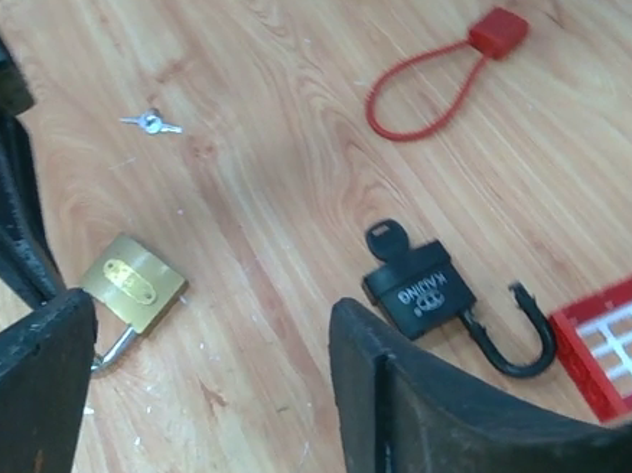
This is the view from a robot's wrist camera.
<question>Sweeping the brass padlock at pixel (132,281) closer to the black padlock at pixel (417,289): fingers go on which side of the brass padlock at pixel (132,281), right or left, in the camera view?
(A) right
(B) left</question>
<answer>B</answer>
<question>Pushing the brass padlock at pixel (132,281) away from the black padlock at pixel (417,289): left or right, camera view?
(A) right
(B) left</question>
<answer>B</answer>
